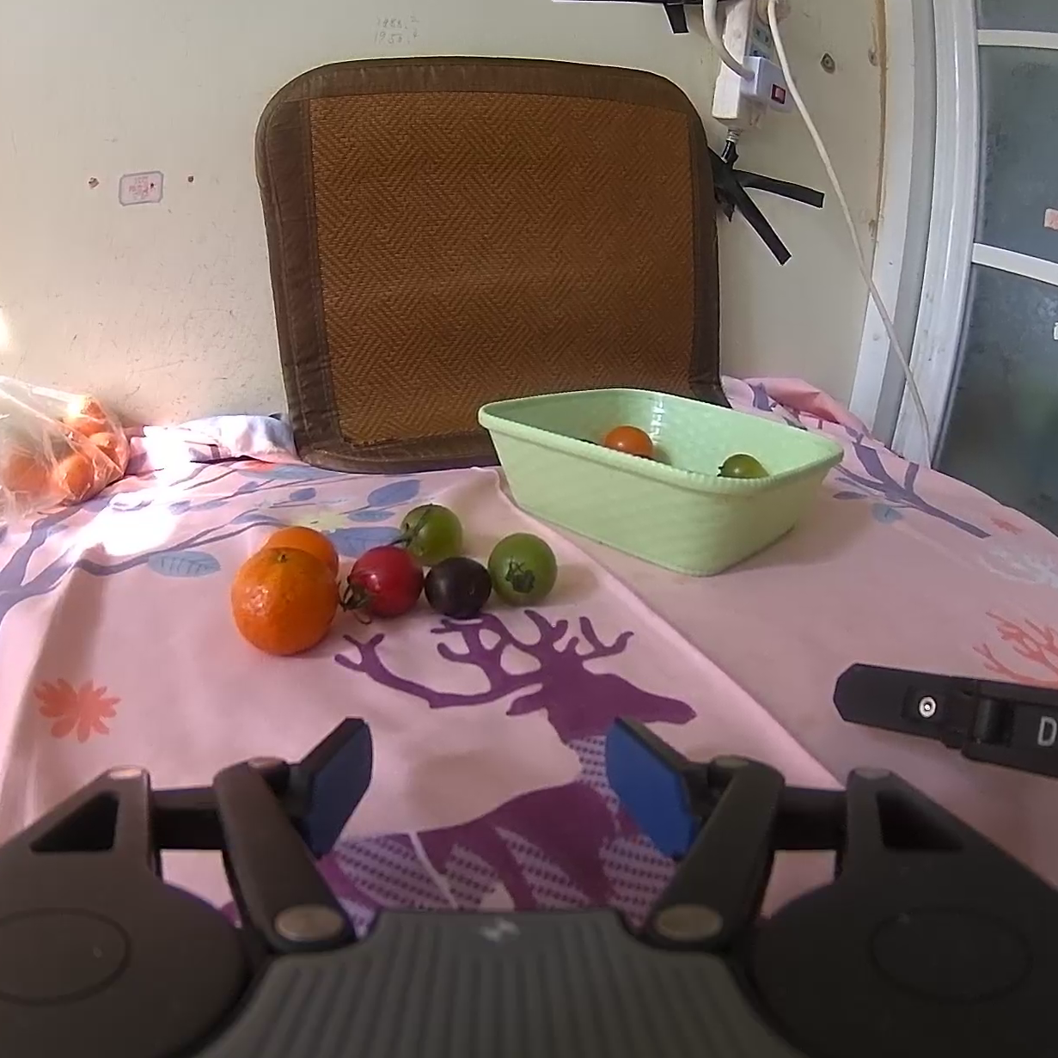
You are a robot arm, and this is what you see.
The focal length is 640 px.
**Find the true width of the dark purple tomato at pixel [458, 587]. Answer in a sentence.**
To grasp the dark purple tomato at pixel [458, 587], the gripper must open about 2.6 cm.

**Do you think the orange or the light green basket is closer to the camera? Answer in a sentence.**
Looking at the orange and the light green basket, the camera sits closer to the orange.

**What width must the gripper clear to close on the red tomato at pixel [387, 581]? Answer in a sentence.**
The breadth of the red tomato at pixel [387, 581] is about 2.8 cm.

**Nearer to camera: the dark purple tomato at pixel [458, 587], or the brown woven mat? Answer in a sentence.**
Measured from the camera, the closer of the dark purple tomato at pixel [458, 587] and the brown woven mat is the dark purple tomato.

